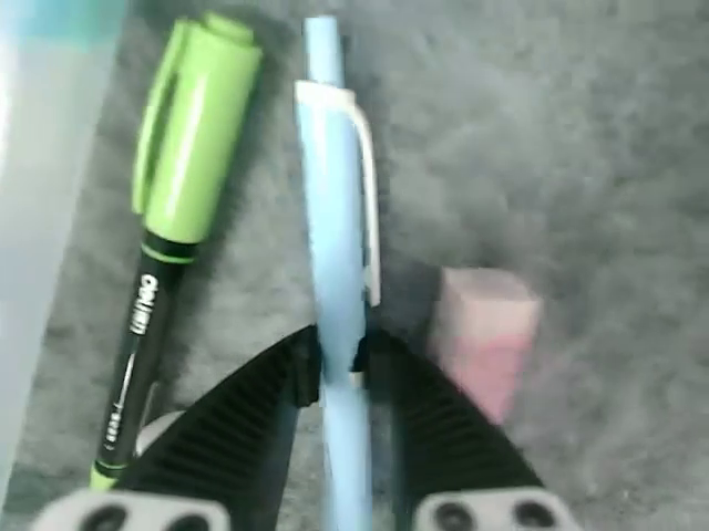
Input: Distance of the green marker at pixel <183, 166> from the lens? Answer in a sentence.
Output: Along the camera's viewing axis, the green marker at pixel <183, 166> is 0.094 m out.
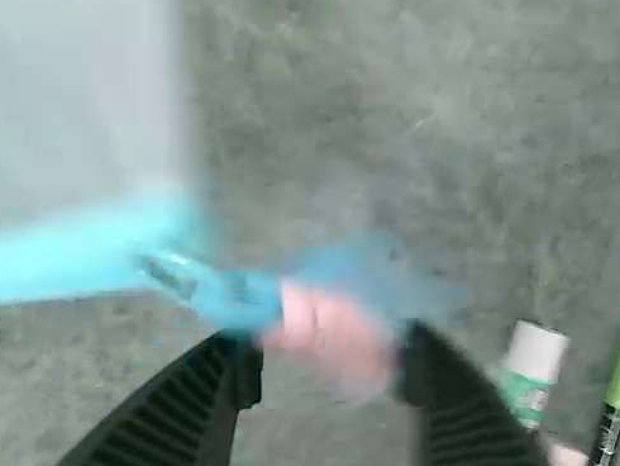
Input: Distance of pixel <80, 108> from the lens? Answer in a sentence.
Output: Along the camera's viewing axis, pixel <80, 108> is 0.235 m out.
